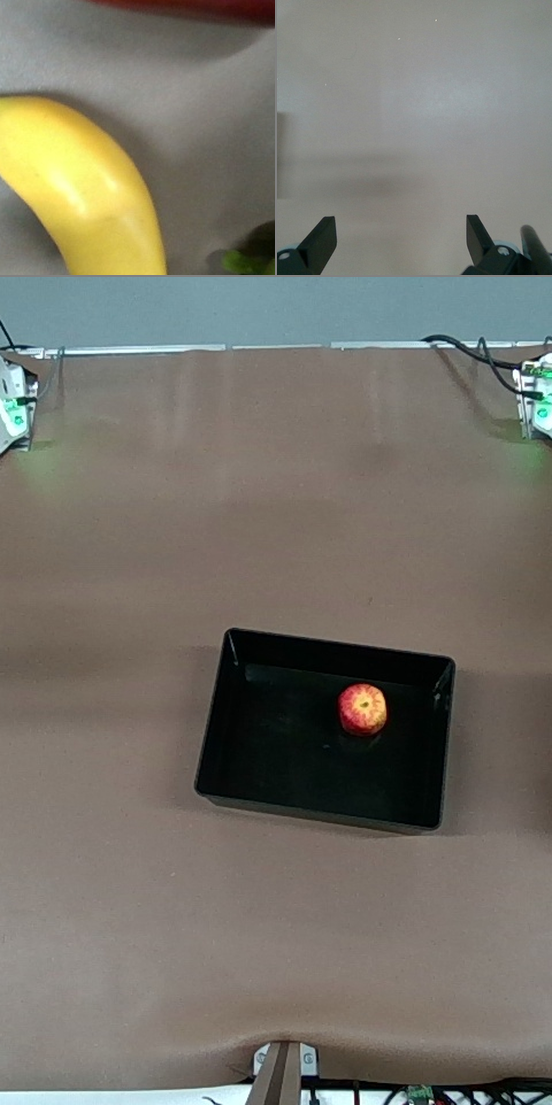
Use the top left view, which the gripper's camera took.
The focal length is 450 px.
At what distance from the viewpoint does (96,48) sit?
17.5 cm

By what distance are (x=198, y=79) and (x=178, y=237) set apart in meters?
0.067

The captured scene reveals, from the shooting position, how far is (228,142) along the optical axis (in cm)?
18.2

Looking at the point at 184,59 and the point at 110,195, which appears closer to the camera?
the point at 110,195

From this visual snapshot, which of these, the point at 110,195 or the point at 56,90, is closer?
the point at 110,195

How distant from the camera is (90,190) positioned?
151 mm

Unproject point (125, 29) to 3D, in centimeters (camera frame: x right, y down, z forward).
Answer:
(-0.5, -4.3, 17.4)

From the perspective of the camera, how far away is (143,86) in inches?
7.01

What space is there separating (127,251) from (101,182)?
2.5 centimetres

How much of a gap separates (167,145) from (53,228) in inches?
2.25

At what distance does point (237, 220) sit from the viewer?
0.616ft

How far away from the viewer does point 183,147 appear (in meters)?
0.183

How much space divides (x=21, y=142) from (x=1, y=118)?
12mm

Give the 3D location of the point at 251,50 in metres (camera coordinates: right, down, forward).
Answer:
(0.045, -0.034, 0.175)

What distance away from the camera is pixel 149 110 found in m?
0.180

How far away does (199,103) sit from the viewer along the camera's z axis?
179 millimetres

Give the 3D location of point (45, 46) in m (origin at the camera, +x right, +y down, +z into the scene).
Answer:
(-0.036, -0.036, 0.175)

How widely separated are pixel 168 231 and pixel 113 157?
0.051 m

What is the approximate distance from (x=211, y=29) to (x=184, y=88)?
0.025 metres

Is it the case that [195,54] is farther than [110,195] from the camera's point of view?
Yes

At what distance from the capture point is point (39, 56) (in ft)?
0.577
